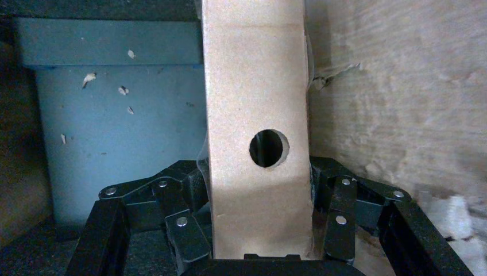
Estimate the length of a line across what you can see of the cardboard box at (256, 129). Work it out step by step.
Actual size ≈ 4.9 cm
Opposite edges: (208, 131), (306, 127)
Size in pixels = sqrt((306 - 208)^2 + (131 - 127)^2) = 98 px
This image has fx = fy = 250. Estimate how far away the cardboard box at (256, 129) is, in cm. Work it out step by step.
Distance = focal length * actual size / size in pixels = 250 * 4.9 / 98 = 12.5 cm
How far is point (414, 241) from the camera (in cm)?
8.6
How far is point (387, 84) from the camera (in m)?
0.115
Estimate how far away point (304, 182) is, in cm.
12.7
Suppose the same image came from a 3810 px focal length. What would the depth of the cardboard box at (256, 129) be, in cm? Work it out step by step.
Distance = focal length * actual size / size in pixels = 3810 * 4.9 / 98 = 190.5 cm
